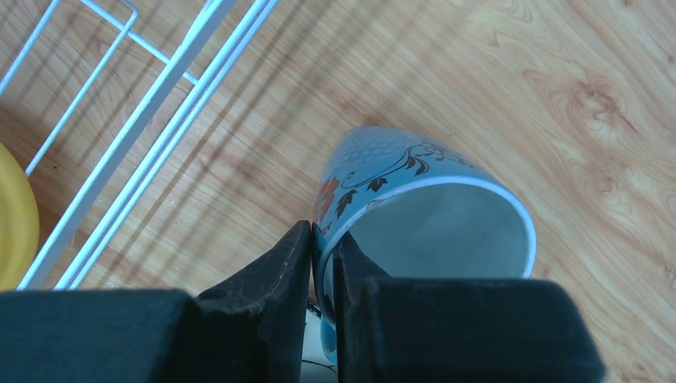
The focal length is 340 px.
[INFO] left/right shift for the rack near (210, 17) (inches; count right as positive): -1.2
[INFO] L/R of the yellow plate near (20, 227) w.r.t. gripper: left
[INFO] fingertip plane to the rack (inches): 0.7
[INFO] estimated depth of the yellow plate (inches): 7.0
